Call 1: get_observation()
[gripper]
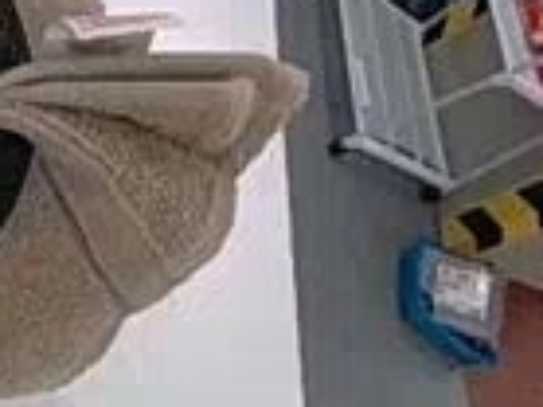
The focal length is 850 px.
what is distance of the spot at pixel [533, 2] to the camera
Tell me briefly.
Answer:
6.5 ft, roughly.
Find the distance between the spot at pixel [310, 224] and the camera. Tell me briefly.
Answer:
Maybe 6.3 ft.
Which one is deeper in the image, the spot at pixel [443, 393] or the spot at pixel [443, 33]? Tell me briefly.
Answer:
The spot at pixel [443, 33] is the farther one.
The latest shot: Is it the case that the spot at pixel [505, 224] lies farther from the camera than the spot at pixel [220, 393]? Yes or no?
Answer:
Yes
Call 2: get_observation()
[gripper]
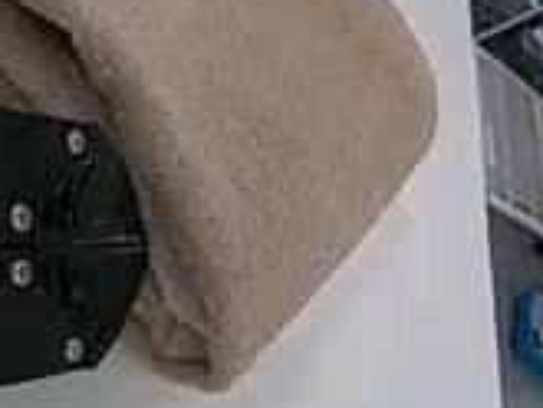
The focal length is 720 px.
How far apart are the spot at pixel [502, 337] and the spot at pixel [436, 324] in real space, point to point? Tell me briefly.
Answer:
I'd say 5.3 ft.
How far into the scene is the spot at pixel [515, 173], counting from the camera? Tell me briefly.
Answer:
The depth is 6.7 ft.
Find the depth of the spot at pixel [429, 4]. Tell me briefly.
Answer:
About 1.5 ft.
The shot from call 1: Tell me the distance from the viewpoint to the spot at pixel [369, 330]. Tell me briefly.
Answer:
Its depth is about 6.3 ft.
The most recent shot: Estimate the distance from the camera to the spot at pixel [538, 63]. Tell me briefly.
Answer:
8.1 ft.
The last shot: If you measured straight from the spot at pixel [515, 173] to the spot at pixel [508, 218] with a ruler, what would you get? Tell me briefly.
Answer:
Roughly 0.5 ft in a straight line.
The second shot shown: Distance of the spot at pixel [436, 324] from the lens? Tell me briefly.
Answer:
Around 1.1 ft.
